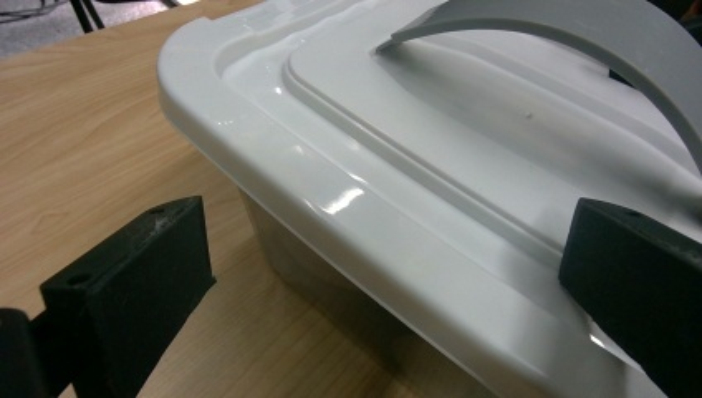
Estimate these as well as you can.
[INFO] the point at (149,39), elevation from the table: 0.0 in.
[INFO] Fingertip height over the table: 4.5 in.
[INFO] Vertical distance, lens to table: 8.2 in.
